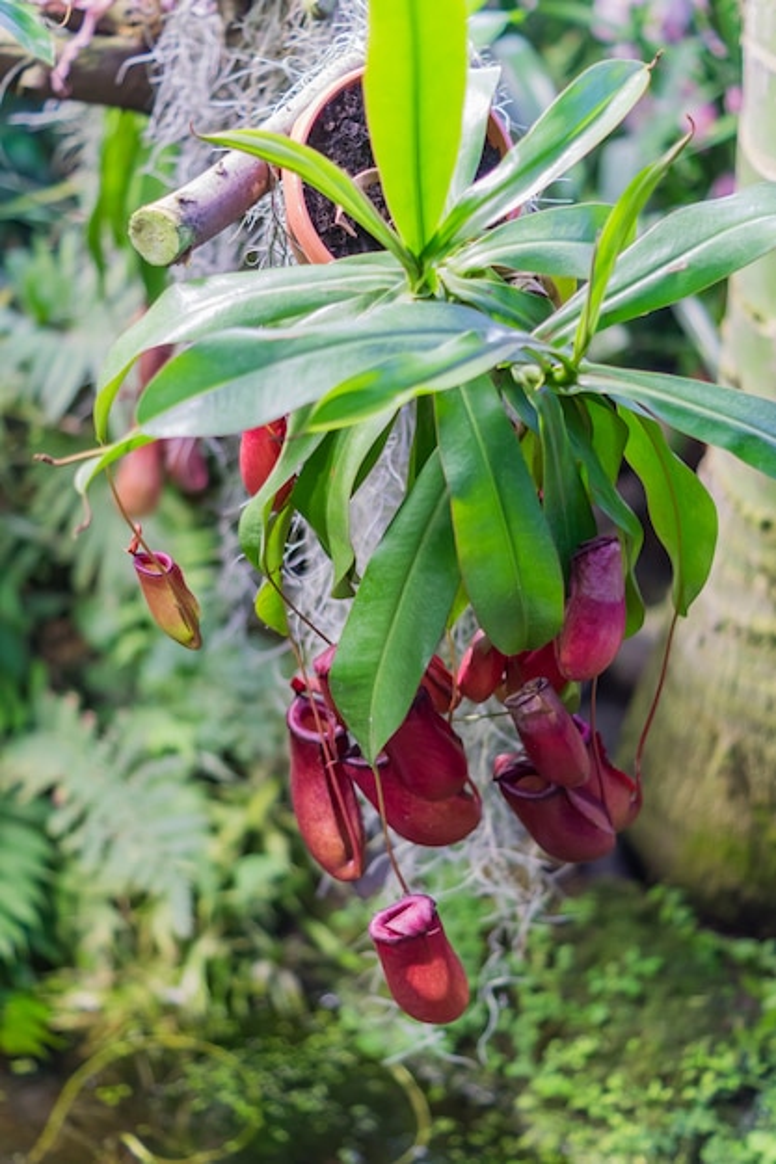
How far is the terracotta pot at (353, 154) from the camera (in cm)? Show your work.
Edge pixels: (293, 251), (499, 112)
Actual span ≈ 18.5 cm
Apparent span = √((499 - 293)² + (251 - 112)²) = 249 px
Focal length ≈ 1270 px
Distance from the camera = focal length · actual span / apparent span = 1270 · 18.5 / 249 = 94.4 cm
